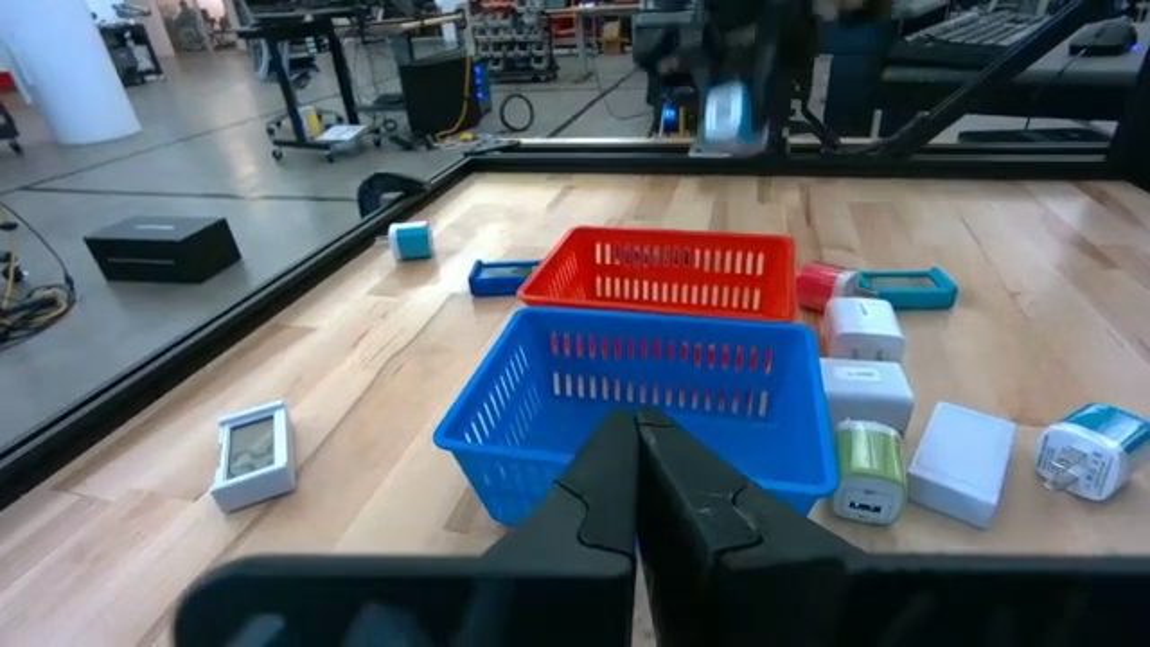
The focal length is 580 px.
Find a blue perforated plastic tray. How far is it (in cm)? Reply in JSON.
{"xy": [581, 362], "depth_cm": 32.2}
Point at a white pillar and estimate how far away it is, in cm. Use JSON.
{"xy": [49, 33], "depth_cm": 440.4}
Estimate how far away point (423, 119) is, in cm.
422.1
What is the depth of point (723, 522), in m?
0.06
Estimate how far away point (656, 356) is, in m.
0.31
